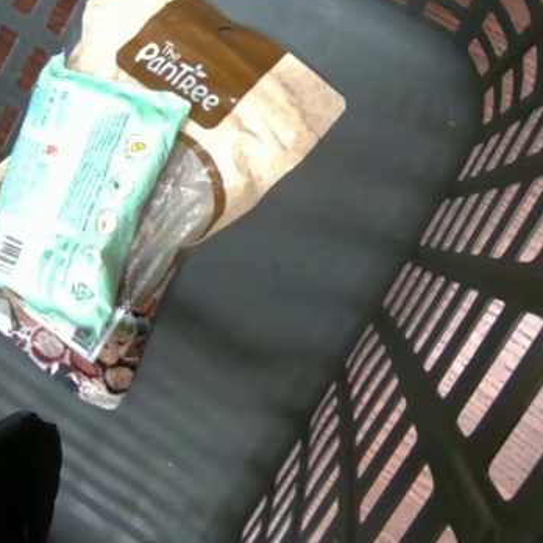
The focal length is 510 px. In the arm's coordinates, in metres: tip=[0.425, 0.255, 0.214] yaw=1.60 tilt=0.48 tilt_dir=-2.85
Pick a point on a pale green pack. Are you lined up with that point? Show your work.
Pale green pack: at (100, 124)
Where the gripper would land: (339, 326)
Error right in the picture ≈ -0.111 m
Error up in the picture ≈ 0.099 m
Picture right, in the arm's axes = (cos(yaw), sin(yaw)) = (cos(1.60), sin(1.60)) = (-0.029, 1.000)
Picture up, in the arm's axes = (-sin(yaw), cos(yaw)) = (-1.000, -0.029)
Move = error right · picture right + error up · picture up = -0.111 · (-0.029, 1.000) + 0.099 · (-1.000, -0.029) = (-0.096, -0.114) m
New position = tip + move = (0.425, 0.255) + (-0.096, -0.114) = (0.329, 0.141) m
Length of the move = √((-0.096)² + (-0.114)²) = 0.149 m
Lined up (within 0.02 m)? 0.149 ≥ 0.02, so no
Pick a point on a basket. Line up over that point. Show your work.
Basket: at (517, 91)
Where the gripper would land: (339, 326)
Error right in the picture ≈ 0.089 m
Error up in the picture ≈ 0.121 m
Picture right, in the arm's axes = (cos(yaw), sin(yaw)) = (cos(1.60), sin(1.60)) = (-0.029, 1.000)
Picture up, in the arm's axes = (-sin(yaw), cos(yaw)) = (-1.000, -0.029)
Move = error right · picture right + error up · picture up = 0.089 · (-0.029, 1.000) + 0.121 · (-1.000, -0.029) = (-0.124, 0.085) m
New position = tip + move = (0.425, 0.255) + (-0.124, 0.085) = (0.301, 0.340) m
Length of the move = √((-0.124)² + 0.085²) = 0.150 m
Lined up before moving (within 0.02 m)? 0.150 ≥ 0.02, so no
